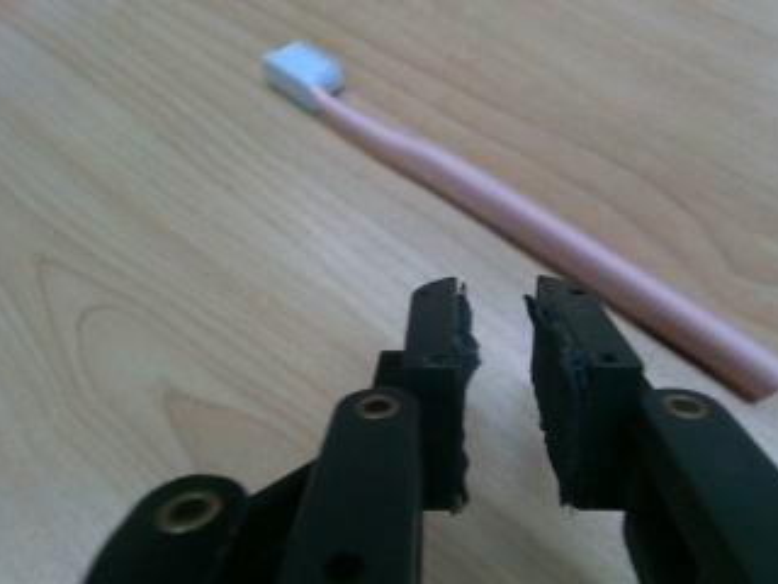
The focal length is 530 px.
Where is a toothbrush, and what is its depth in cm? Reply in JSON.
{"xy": [730, 356], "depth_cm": 12.7}
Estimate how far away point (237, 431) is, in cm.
14.0
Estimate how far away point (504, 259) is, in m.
0.153
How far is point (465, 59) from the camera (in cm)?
18.8
